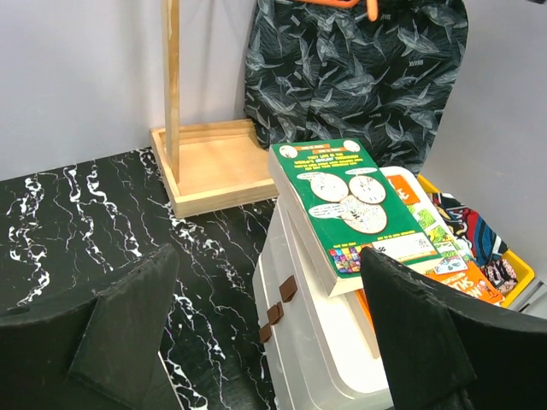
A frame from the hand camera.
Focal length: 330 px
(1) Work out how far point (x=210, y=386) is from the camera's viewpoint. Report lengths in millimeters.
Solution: Around 505 mm
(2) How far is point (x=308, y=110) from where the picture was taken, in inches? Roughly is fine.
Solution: Around 30 in
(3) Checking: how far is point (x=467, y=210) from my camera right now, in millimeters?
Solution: Around 772 mm
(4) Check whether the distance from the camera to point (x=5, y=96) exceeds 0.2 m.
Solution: Yes
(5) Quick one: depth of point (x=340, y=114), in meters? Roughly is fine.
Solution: Around 0.73 m
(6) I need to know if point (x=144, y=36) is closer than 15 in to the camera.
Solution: No
